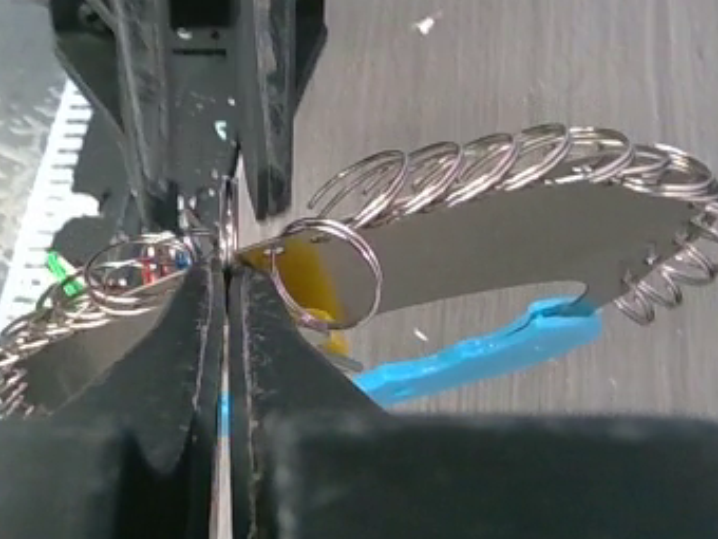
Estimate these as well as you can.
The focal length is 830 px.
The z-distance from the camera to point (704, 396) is 40.2 centimetres.
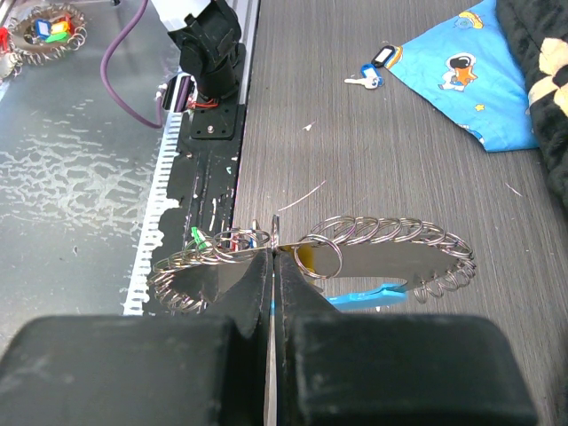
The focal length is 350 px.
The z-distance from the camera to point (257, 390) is 6.4 centimetres.
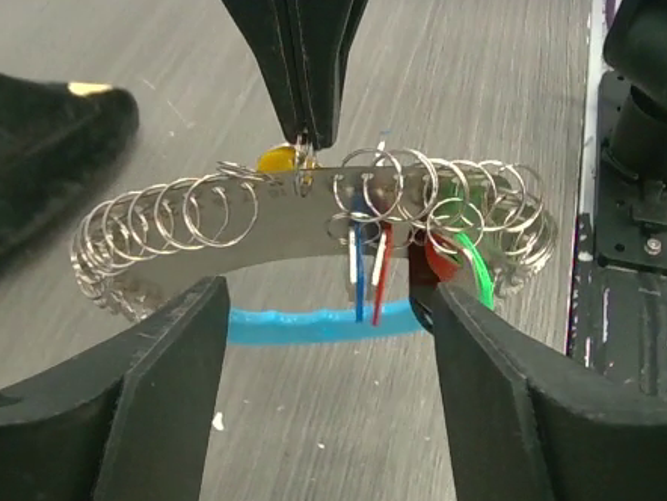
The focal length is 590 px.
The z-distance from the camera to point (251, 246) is 19.4 centimetres.
